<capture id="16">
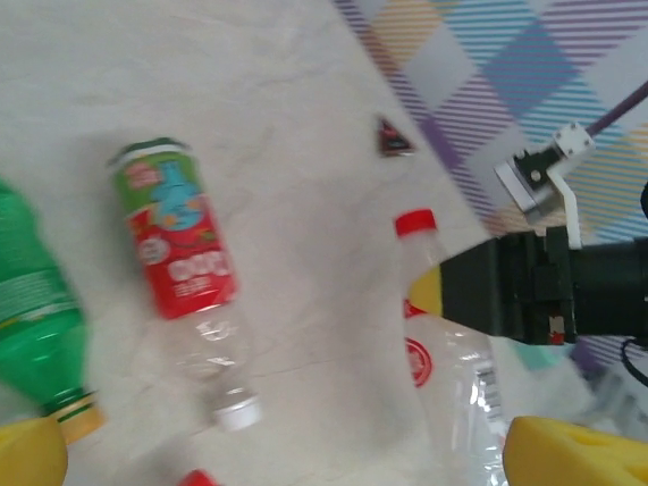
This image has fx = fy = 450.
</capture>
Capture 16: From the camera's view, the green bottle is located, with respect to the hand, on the left.
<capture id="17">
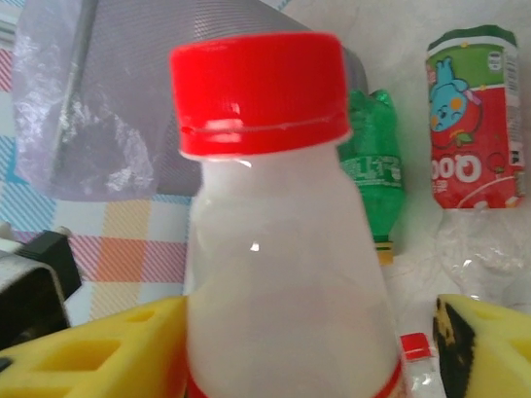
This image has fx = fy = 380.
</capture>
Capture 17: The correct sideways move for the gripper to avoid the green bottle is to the left.
